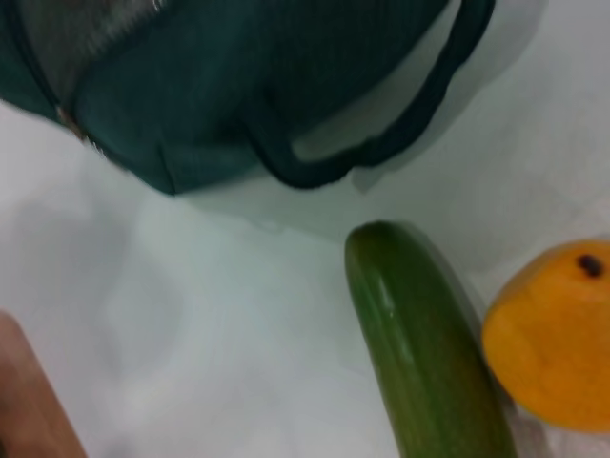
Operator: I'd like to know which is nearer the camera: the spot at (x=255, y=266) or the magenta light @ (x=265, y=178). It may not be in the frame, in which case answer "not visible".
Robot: not visible
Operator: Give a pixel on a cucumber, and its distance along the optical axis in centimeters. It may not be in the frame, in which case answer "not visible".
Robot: (x=425, y=343), 25cm
